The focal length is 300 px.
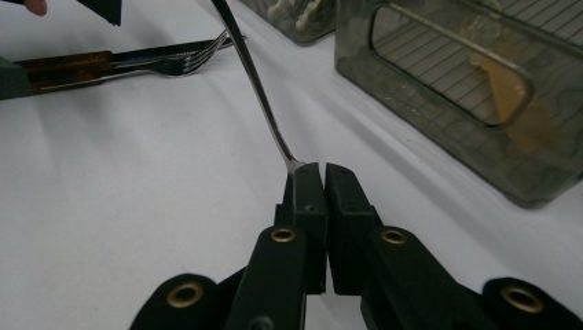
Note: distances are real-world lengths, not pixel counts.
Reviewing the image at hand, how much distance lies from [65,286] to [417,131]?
0.204 metres

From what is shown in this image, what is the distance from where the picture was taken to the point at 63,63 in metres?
0.228

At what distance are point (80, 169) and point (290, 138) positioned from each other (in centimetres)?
13.2

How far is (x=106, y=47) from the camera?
25.8 centimetres

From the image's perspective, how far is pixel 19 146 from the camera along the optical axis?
0.200 meters

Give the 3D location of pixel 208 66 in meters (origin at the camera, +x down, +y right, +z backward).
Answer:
(-0.076, -0.064, -0.231)

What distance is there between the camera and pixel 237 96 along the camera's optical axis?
0.209m

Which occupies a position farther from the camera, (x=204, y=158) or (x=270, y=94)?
(x=270, y=94)

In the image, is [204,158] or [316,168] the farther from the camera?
[204,158]

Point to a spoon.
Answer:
[257,83]

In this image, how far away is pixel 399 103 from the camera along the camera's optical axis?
0.177m

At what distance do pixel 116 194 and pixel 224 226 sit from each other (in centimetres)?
7.0

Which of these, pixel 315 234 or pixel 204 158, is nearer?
pixel 315 234

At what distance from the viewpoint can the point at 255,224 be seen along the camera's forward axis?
0.505 ft

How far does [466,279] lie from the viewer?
0.426 feet

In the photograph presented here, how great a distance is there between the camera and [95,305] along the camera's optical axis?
138mm

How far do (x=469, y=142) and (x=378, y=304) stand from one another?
11.7 centimetres

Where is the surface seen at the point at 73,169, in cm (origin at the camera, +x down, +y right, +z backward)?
(0.3, -13.6, -18.5)
